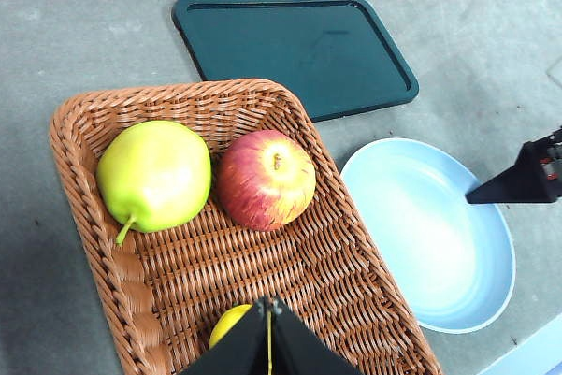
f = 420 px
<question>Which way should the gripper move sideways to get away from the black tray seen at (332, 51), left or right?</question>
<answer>left</answer>
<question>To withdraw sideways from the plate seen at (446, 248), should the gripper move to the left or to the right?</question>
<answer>left</answer>
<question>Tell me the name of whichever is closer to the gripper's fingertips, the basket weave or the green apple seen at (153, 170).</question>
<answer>green apple</answer>
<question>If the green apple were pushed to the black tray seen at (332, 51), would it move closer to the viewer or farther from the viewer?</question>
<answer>farther</answer>
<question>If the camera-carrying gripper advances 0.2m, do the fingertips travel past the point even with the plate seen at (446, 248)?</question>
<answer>No.</answer>
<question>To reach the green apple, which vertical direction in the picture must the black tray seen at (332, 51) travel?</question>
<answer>down</answer>
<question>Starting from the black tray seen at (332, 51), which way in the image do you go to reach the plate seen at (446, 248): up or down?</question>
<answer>down</answer>
